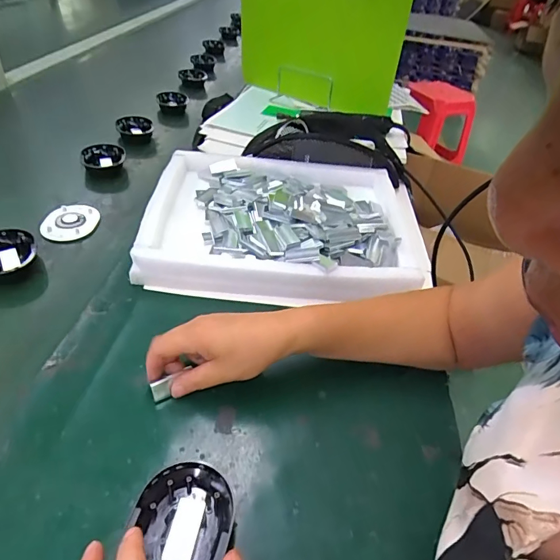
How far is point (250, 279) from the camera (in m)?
0.579
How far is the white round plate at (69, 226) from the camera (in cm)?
59.8
